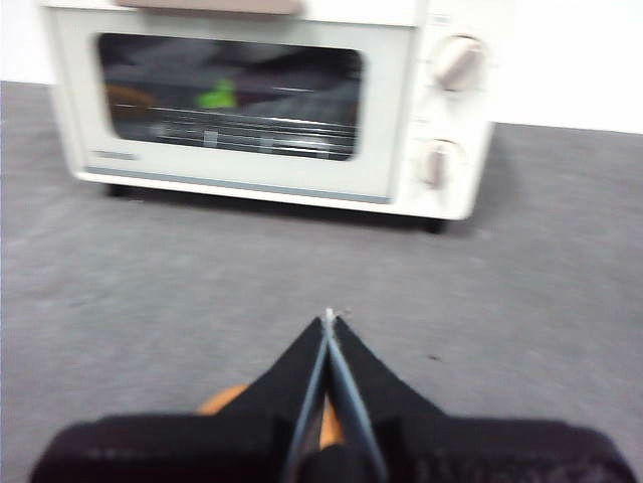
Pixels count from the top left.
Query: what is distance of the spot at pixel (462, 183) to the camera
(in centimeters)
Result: 37 cm.
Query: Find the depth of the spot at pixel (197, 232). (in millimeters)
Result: 407 mm.
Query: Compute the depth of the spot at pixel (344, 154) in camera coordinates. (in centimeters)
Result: 38 cm.
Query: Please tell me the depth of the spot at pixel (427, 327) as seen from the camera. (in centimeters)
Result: 32 cm.
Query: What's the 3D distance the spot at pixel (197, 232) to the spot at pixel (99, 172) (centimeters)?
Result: 11 cm.
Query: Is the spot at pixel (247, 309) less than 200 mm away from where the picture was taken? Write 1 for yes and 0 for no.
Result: 0
